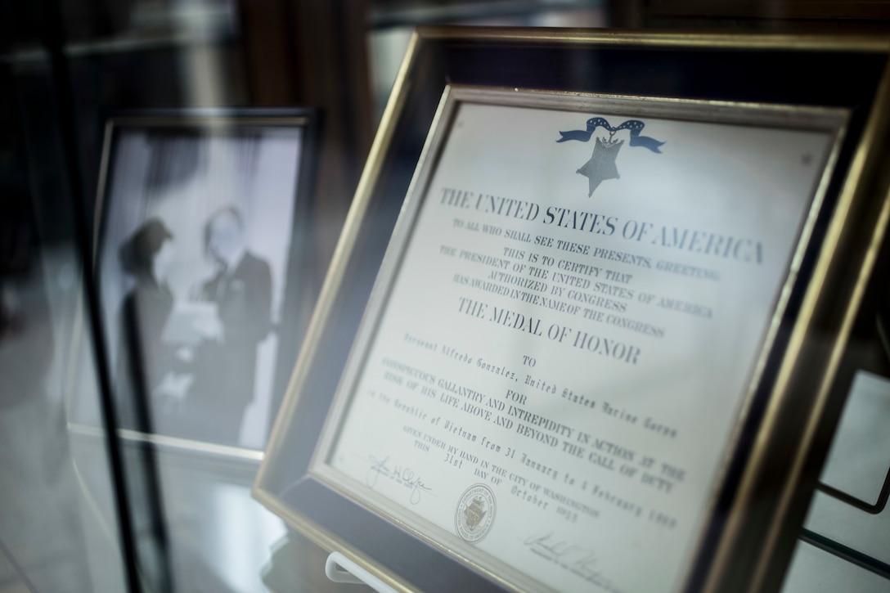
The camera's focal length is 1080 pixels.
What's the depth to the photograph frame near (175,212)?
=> 0.876 m
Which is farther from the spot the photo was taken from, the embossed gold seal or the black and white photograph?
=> the black and white photograph
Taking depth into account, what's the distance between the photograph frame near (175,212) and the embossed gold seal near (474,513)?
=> 0.415 m
